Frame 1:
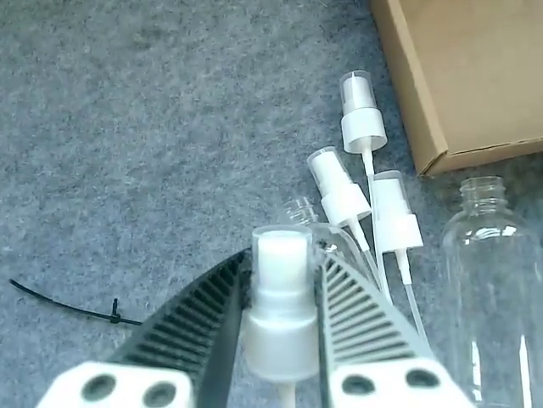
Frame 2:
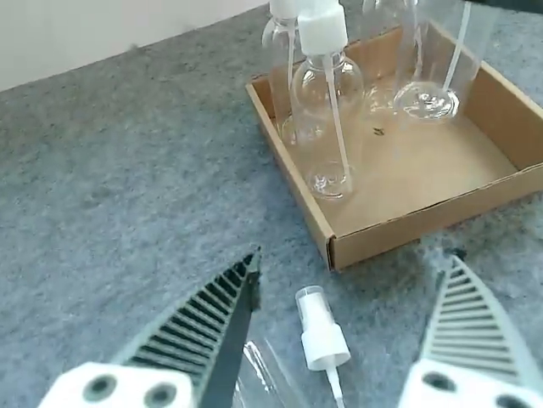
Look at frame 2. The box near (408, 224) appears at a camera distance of 212 mm.
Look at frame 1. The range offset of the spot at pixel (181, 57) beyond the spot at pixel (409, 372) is 169 mm.
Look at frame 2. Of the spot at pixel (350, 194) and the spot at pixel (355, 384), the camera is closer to the spot at pixel (355, 384).
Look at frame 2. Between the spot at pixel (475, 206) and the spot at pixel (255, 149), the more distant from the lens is the spot at pixel (255, 149).
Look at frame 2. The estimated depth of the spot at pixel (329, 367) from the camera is 191 mm.
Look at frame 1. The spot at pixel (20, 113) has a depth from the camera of 260 mm.
